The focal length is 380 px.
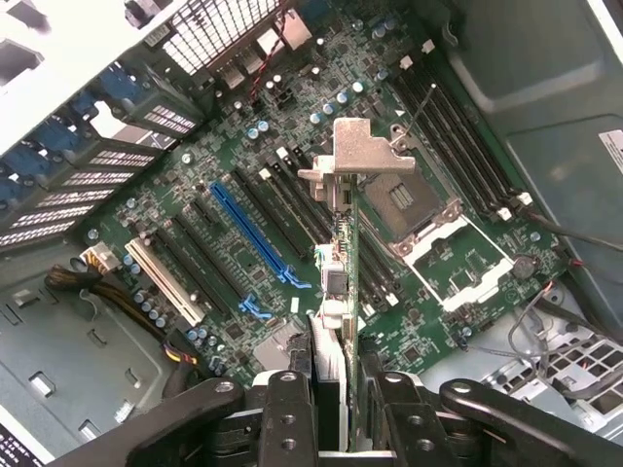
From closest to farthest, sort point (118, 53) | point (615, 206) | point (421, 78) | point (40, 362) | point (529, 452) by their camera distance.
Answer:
1. point (529, 452)
2. point (118, 53)
3. point (40, 362)
4. point (615, 206)
5. point (421, 78)

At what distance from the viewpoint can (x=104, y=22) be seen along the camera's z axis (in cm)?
15.3

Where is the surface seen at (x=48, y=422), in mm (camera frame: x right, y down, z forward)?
(-137, 96, 198)

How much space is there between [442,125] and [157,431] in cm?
29.6

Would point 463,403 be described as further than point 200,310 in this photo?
No

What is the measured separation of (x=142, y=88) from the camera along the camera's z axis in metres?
0.195

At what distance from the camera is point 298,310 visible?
0.331m

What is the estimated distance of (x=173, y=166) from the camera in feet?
1.012

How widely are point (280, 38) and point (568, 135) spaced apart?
203mm

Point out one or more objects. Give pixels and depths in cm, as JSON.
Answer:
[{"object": "round silver pin", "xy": [227, 387], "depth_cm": 10.1}]

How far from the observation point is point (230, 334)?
32.9 cm

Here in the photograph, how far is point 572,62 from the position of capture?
203 mm

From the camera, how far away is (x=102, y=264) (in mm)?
294

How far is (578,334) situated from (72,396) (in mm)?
411

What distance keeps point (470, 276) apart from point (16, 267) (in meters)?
0.342

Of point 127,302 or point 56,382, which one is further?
point 127,302

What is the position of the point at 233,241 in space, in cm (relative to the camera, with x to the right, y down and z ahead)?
(-6.4, 0.3, 31.9)

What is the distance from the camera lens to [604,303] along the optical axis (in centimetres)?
33.8
